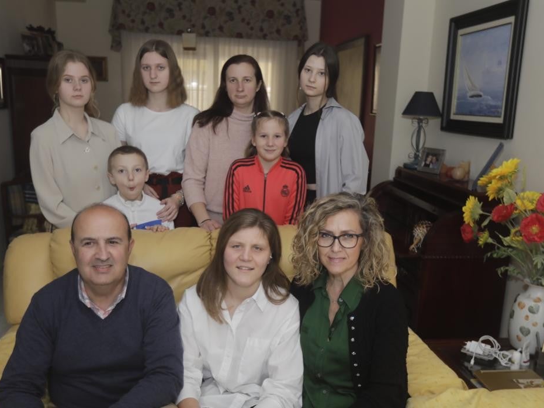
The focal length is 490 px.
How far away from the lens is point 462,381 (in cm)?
159

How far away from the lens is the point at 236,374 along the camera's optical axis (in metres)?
1.50

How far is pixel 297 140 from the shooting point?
2374 mm

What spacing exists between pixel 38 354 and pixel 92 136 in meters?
1.11

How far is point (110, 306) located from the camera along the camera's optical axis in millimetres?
1461

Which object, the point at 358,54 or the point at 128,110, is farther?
the point at 358,54

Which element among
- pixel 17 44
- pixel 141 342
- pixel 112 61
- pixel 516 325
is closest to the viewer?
pixel 141 342

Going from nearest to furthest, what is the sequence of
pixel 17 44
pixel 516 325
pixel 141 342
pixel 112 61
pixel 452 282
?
1. pixel 141 342
2. pixel 516 325
3. pixel 452 282
4. pixel 17 44
5. pixel 112 61

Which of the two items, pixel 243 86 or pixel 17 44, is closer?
pixel 243 86

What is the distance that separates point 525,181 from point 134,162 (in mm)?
1914

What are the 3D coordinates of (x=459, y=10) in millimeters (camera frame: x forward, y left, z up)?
(3047, -1181, 1219)

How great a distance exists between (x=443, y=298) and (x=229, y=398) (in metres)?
1.43

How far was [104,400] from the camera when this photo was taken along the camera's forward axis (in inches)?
57.2

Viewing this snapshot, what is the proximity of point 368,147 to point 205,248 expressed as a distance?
3.42 metres

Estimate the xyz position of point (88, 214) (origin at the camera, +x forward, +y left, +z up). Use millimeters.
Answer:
(1388, 521, -31)

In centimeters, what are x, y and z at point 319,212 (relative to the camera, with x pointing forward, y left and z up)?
(151, -15, -3)

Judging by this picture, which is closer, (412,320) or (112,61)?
(412,320)

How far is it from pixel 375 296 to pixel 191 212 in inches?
45.9

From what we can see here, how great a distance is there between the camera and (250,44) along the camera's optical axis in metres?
6.43

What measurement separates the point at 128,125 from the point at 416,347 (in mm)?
1625

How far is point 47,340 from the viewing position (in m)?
1.41

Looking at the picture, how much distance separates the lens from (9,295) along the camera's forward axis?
5.90 ft

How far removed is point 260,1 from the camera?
6.12 metres
